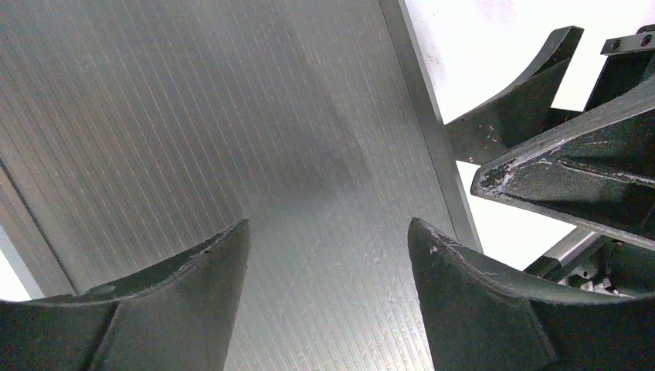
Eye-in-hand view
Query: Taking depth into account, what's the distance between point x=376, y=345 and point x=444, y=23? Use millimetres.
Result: About 264 mm.
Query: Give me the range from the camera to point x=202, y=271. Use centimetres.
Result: About 9.7 cm.
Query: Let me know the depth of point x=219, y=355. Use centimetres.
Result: About 11.2 cm.
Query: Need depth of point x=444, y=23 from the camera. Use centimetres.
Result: About 28.9 cm.
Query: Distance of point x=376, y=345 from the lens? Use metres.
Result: About 0.179 m.
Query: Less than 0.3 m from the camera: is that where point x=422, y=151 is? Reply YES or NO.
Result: YES.
